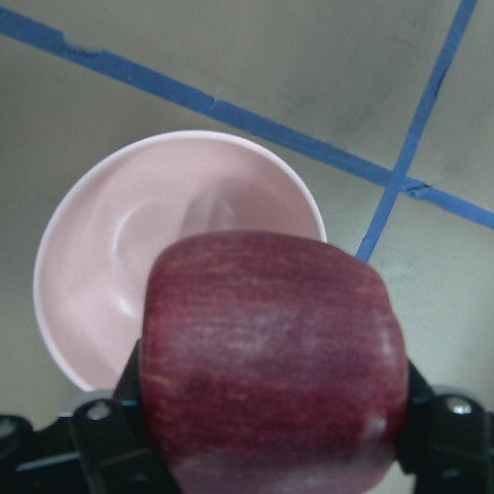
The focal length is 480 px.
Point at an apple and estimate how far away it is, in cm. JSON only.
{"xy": [274, 362], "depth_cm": 10.8}
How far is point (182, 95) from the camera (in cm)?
22.6
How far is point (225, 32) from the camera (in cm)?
22.4
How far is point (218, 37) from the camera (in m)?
0.223
